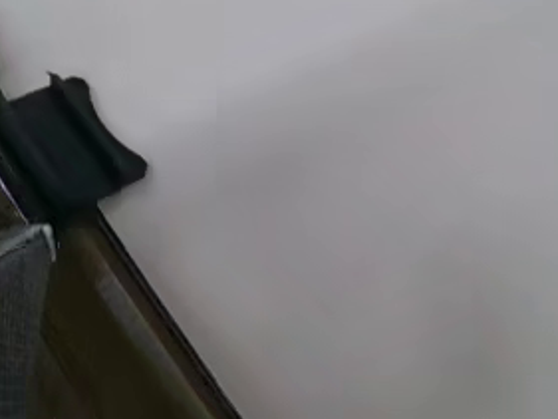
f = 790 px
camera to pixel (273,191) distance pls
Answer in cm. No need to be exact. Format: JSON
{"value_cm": 19}

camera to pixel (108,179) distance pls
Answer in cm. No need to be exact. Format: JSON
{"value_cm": 18}

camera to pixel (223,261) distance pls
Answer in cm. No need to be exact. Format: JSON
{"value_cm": 17}

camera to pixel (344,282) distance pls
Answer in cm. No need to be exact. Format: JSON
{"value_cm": 18}

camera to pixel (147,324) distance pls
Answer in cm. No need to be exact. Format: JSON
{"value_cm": 16}

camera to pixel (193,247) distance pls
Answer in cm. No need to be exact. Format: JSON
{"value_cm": 17}

